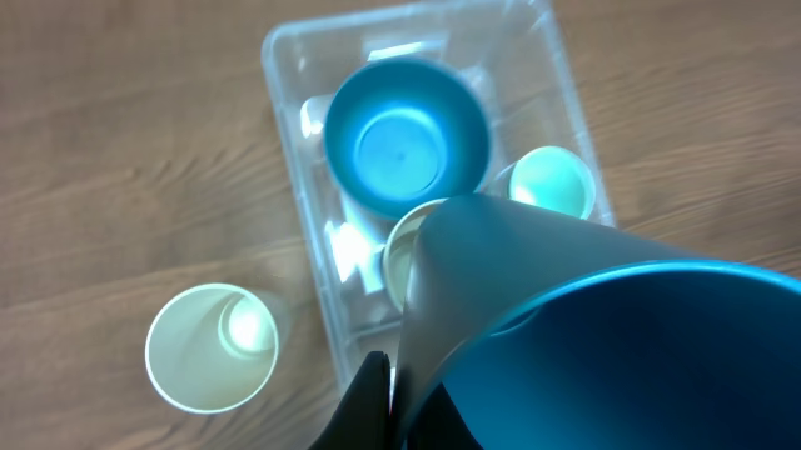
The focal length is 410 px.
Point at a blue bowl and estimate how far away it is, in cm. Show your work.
Location: (407, 129)
Edge pixels: (328, 161), (480, 107)
Span in the image = √((480 − 328)² + (161 − 107)²) = 161 px
Actual span ≈ 16.5 cm
Distance from the camera = focal length × actual span / span in the image = 410 × 16.5 / 161 = 42.0 cm
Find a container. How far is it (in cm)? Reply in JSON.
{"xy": [491, 38], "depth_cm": 43.7}
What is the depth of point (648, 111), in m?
0.55
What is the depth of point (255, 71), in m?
0.49
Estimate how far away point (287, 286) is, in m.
0.46
